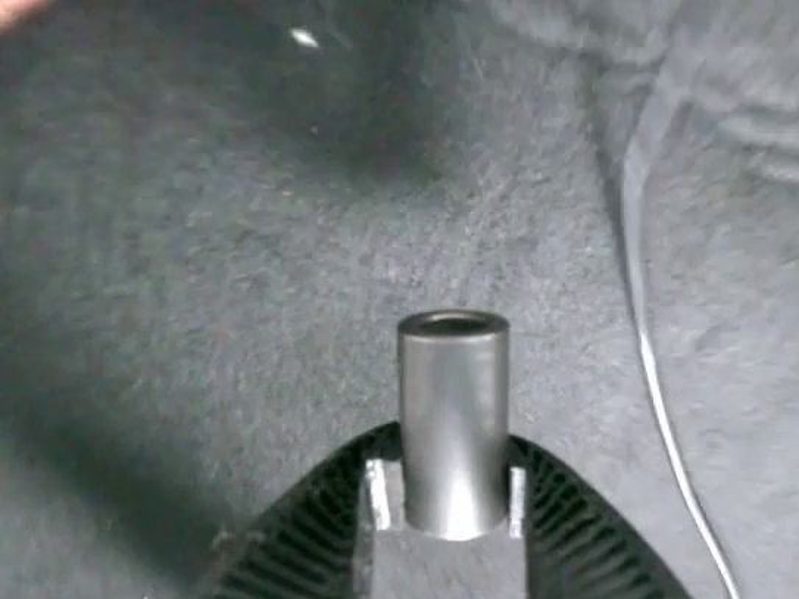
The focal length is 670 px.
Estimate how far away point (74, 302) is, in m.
0.180
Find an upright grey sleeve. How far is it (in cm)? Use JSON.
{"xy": [455, 414], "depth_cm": 10.9}
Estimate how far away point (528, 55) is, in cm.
15.0
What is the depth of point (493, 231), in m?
0.168
